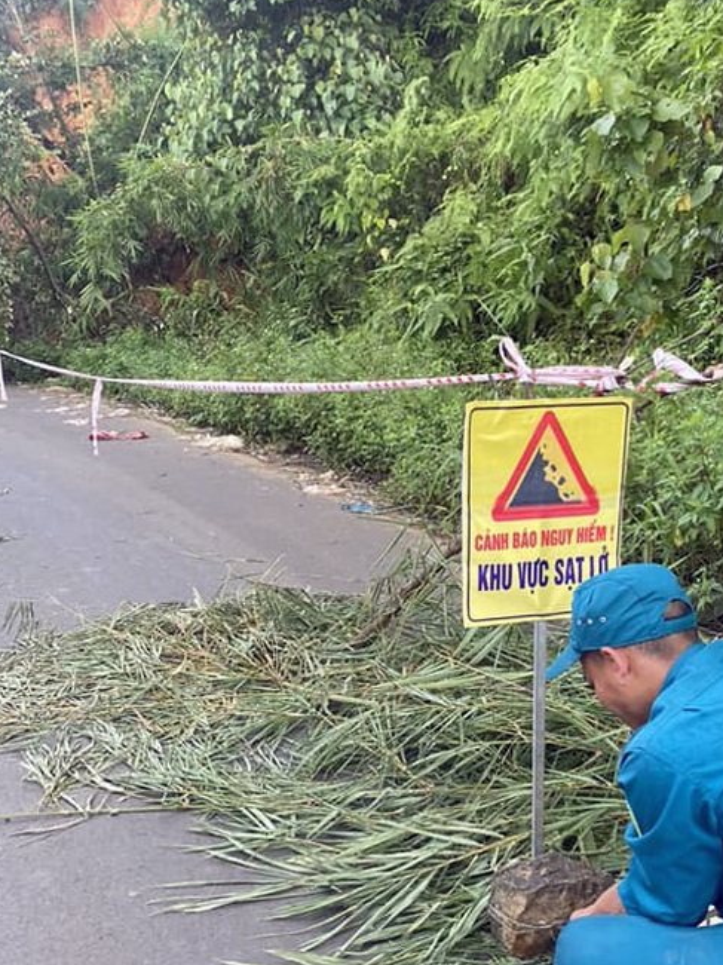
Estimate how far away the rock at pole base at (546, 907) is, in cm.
271.7
